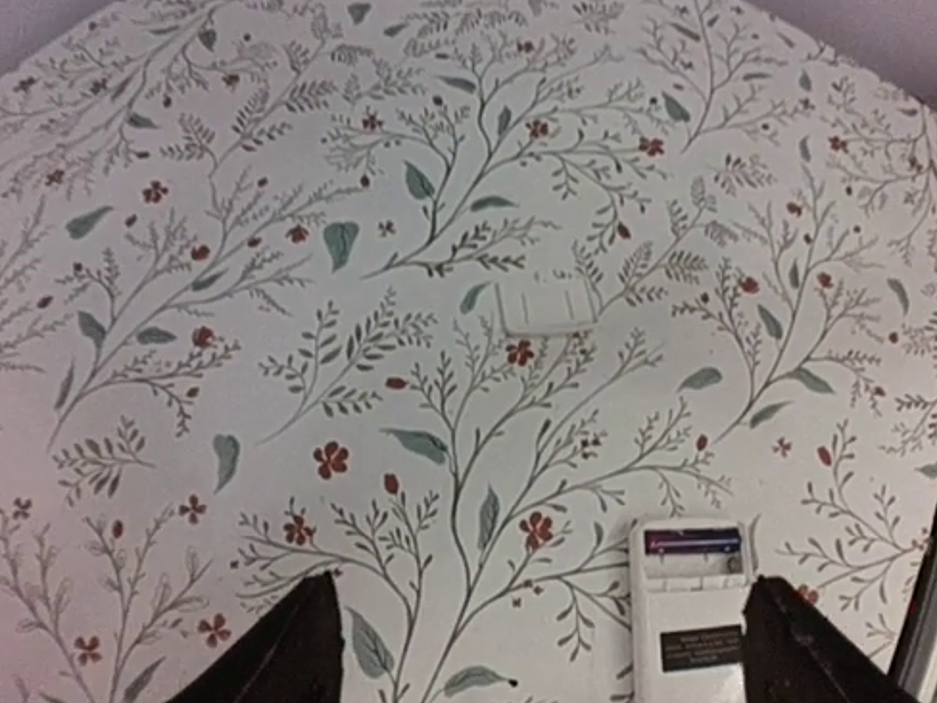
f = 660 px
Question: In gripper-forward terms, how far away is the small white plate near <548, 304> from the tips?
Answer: 9.3 inches

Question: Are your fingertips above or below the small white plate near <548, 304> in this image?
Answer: Below

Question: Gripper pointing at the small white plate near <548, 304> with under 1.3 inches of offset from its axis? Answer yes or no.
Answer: No

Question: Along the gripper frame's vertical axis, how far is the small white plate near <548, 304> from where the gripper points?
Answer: 2.7 inches down

